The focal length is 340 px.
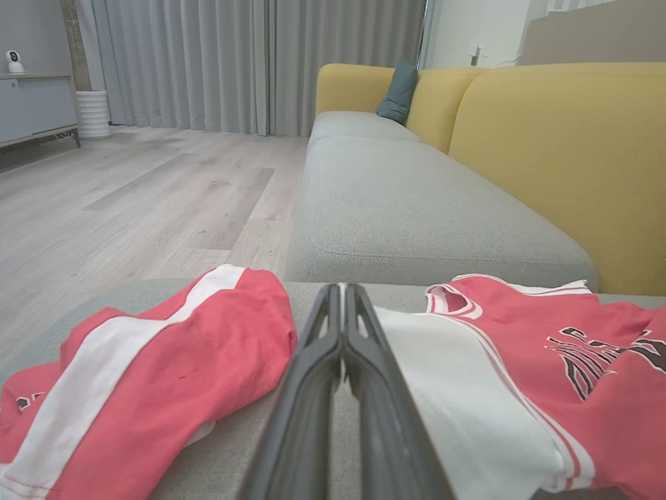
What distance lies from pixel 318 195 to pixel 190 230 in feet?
2.659

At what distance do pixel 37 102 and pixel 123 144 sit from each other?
2.142 ft

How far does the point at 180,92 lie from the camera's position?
133.51 inches

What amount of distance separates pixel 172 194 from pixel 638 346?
6.084ft

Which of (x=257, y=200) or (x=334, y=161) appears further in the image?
(x=257, y=200)

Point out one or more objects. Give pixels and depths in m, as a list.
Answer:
- wooden floor (70, 207): 1.495 m
- long grey sofa seat (396, 207): 0.662 m
- yellow backrest (626, 160): 0.598 m

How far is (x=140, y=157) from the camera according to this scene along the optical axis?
2.358 metres

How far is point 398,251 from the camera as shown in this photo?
1.834 ft

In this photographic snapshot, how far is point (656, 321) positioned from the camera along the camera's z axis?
287 mm

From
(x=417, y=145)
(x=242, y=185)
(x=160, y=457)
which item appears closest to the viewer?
(x=160, y=457)

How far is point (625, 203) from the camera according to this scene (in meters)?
0.590

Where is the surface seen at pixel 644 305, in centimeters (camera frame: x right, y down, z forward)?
(38.6, 6.9, 39.6)

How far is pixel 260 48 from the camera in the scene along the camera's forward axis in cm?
318.5

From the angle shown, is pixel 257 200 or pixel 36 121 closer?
pixel 257 200

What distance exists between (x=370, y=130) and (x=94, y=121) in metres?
2.409

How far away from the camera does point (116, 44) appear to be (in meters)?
3.202

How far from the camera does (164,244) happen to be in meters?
1.247

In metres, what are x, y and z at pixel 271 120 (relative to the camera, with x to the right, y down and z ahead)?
(-0.621, -1.311, 3.502)
